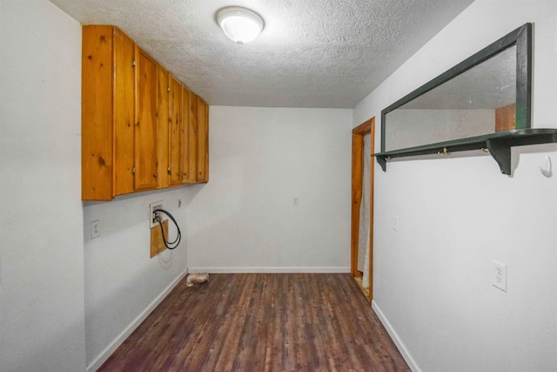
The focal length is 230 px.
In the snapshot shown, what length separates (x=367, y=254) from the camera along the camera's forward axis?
2.80m

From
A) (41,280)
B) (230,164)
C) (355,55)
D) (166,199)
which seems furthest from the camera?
(230,164)

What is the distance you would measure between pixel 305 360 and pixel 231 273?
176 cm

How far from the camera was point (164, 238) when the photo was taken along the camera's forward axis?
8.57 ft

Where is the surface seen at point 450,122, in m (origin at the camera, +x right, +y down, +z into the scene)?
(0.98, -0.36, 1.32)

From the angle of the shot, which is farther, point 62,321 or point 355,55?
point 355,55

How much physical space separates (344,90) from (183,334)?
2860mm

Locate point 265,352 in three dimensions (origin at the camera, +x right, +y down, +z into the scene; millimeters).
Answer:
(-101, 1333, 1865)

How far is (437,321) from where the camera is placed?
1.45 metres

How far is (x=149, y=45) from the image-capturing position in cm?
167

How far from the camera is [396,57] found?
69.7 inches

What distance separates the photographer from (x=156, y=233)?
248cm

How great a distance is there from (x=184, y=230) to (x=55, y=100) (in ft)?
7.20

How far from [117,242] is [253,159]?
1873mm

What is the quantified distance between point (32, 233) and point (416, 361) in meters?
2.50

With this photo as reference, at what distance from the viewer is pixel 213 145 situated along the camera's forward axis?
129 inches

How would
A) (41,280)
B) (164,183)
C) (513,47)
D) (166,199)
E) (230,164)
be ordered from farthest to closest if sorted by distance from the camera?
(230,164) > (166,199) > (164,183) > (41,280) > (513,47)

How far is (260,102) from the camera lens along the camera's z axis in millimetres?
3029

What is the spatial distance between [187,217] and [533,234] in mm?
3300

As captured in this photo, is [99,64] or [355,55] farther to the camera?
[355,55]

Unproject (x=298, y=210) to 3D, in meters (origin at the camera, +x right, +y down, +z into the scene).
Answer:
(0.28, 0.35, 3.31)

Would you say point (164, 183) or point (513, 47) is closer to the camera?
point (513, 47)

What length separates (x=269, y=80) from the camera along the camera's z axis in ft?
7.48
